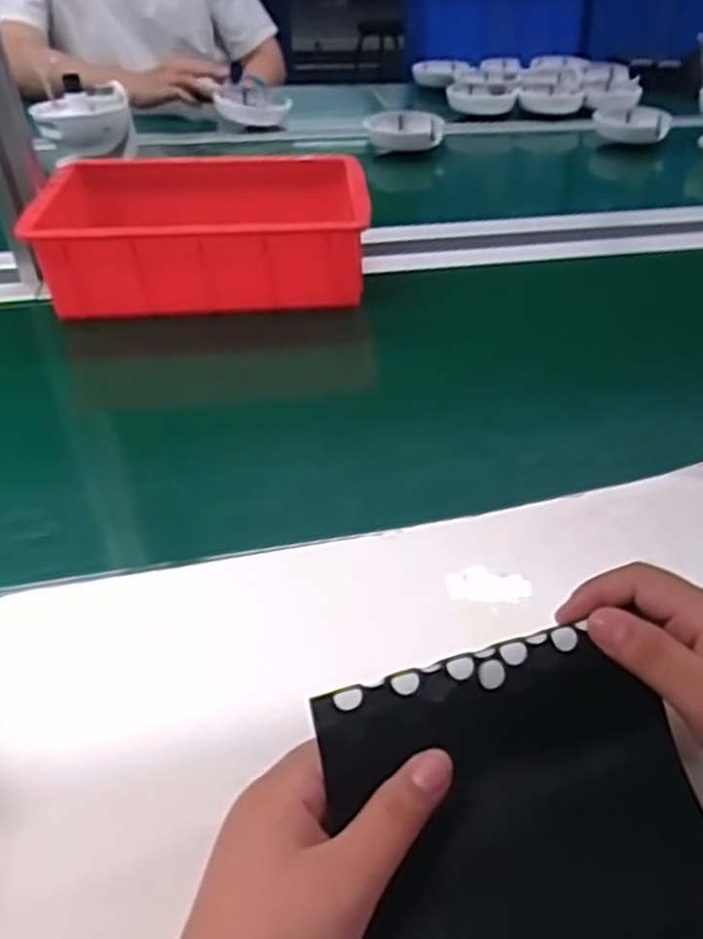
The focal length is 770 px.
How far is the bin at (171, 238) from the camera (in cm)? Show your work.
Edge pixels: (16, 238), (370, 222)
Real span ≈ 34.6 cm
Apparent span = sqrt((370 - 16)^2 + (238 - 222)^2) = 354 px
Depth = focal length * real span / apparent span = 770 * 34.6 / 354 = 75.3 cm
